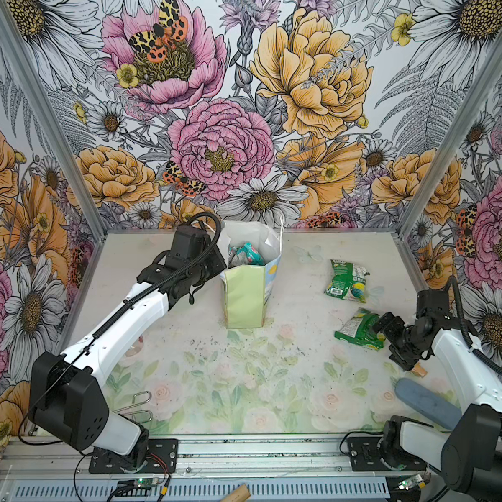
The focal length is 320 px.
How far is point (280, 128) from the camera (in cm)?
96.9
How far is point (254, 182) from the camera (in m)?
1.108
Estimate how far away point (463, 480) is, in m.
0.418
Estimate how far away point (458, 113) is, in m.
0.922
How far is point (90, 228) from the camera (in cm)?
121.2
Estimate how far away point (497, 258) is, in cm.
83.1
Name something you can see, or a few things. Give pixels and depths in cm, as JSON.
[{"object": "wooden stick", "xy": [242, 494], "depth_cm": 69.2}, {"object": "green circuit board", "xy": [140, 482], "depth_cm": 72.0}, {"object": "metal paper clip", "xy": [125, 409], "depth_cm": 82.8}]
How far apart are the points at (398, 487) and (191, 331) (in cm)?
64.4
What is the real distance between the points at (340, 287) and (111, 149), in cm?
85.6
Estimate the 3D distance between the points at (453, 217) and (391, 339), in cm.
50.6
